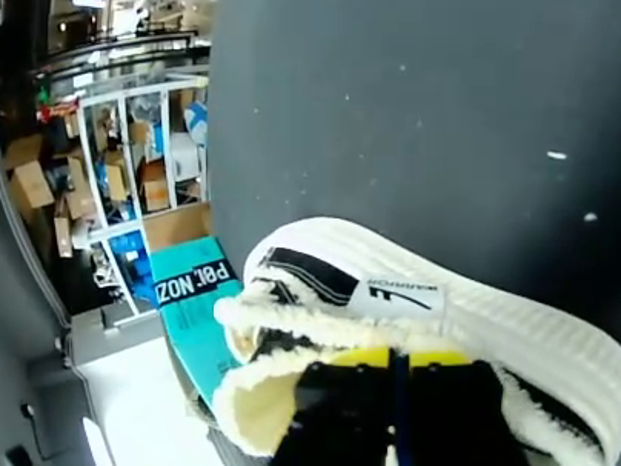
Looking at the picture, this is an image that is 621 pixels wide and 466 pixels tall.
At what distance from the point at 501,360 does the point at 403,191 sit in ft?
0.286

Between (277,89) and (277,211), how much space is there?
106 millimetres

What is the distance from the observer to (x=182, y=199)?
274.2 cm

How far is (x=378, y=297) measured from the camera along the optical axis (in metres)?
0.141

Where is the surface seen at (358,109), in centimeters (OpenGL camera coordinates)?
(2.3, 6.3, -15.7)

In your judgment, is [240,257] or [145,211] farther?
[145,211]

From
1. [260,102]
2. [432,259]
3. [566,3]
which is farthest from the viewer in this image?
[260,102]

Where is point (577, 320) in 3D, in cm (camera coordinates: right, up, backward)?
(9.0, -3.4, -8.2)

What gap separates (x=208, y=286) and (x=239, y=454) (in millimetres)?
2940

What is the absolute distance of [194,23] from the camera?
3.627 m

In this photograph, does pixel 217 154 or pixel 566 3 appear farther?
pixel 217 154

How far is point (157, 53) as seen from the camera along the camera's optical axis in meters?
2.017

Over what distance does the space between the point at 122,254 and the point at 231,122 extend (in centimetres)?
313.0

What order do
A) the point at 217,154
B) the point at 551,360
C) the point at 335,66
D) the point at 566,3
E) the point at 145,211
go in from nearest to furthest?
1. the point at 566,3
2. the point at 551,360
3. the point at 335,66
4. the point at 217,154
5. the point at 145,211

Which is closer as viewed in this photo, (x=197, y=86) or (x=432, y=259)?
(x=432, y=259)

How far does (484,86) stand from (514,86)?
1.2 cm

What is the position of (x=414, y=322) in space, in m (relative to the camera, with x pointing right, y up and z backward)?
(0.041, -0.037, -0.123)

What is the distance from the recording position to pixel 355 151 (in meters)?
0.169

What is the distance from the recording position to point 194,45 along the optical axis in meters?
2.186

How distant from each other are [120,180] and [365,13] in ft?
8.746

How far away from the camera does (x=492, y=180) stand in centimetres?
10.2

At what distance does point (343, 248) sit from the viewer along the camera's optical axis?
0.569 ft

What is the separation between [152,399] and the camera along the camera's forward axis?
2983 mm
